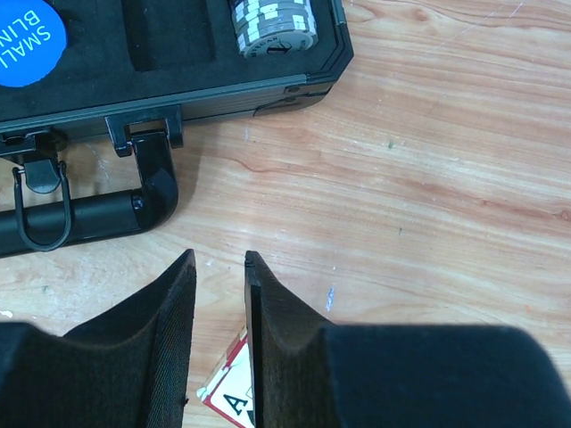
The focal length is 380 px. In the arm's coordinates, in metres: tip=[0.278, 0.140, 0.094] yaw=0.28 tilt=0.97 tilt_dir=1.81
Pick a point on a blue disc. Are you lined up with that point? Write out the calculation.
Blue disc: at (16, 30)
Where the gripper would land if lowered straight down: (220, 257)
Gap right in the image ≈ -0.106 m
Gap up in the image ≈ 0.117 m
Image right, in the arm's axes = (cos(yaw), sin(yaw)) = (cos(0.28), sin(0.28)) = (0.961, 0.276)
Image up, in the arm's axes = (-sin(yaw), cos(yaw)) = (-0.276, 0.961)
Move = gap right × image right + gap up × image up = -0.106 × (0.961, 0.276) + 0.117 × (-0.276, 0.961) = (-0.134, 0.083) m
Target = tip + move = (0.278, 0.140) + (-0.134, 0.083) = (0.144, 0.223) m
Distance to move = √((-0.134)² + 0.083²) = 0.158 m
Lined up (within 0.02 m)? 0.158 ≥ 0.02, so no
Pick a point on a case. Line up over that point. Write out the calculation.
Case: at (153, 73)
Where the gripper would land if lowered straight down: (220, 257)
Gap right in the image ≈ -0.034 m
Gap up in the image ≈ 0.089 m
Image right, in the arm's axes = (cos(yaw), sin(yaw)) = (cos(0.28), sin(0.28)) = (0.961, 0.276)
Image up, in the arm's axes = (-sin(yaw), cos(yaw)) = (-0.276, 0.961)
Move = gap right × image right + gap up × image up = -0.034 × (0.961, 0.276) + 0.089 × (-0.276, 0.961) = (-0.057, 0.076) m
Target = tip + move = (0.278, 0.140) + (-0.057, 0.076) = (0.221, 0.216) m
Distance to move = √((-0.057)² + 0.076²) = 0.095 m
Lined up before moving (within 0.02 m)? 0.095 ≥ 0.02, so no
